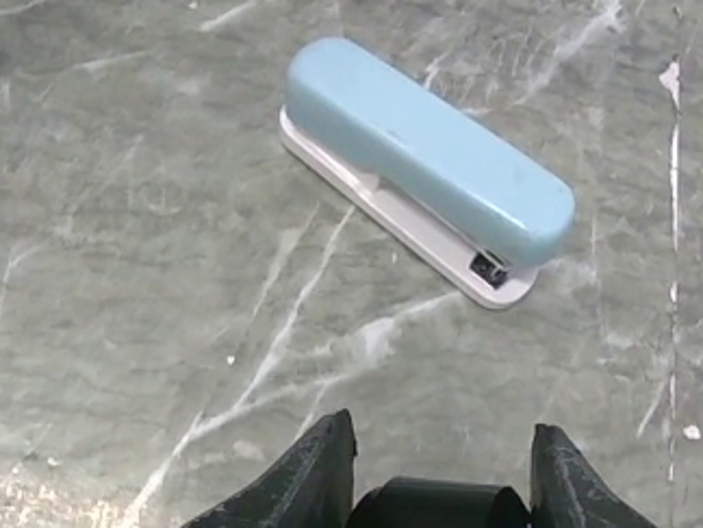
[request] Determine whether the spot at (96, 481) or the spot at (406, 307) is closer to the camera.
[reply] the spot at (96, 481)
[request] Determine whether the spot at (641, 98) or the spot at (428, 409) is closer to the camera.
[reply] the spot at (428, 409)
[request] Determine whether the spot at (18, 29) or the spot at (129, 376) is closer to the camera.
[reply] the spot at (129, 376)
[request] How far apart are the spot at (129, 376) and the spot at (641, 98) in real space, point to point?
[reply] 23.6 centimeters
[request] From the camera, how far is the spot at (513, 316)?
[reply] 29.9 centimeters
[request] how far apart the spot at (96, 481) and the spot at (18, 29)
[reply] 15.6 centimeters
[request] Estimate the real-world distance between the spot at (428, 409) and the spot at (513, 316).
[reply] 4.9 centimeters
